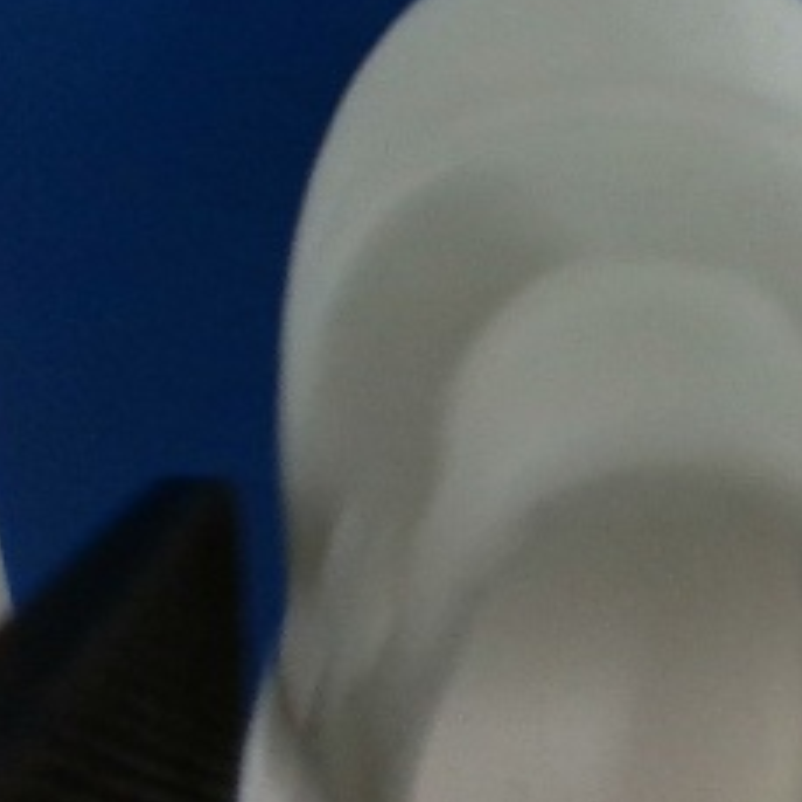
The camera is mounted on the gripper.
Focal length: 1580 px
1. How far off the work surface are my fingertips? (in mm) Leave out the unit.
24
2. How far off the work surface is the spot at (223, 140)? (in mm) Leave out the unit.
0
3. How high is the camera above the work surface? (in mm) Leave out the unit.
124
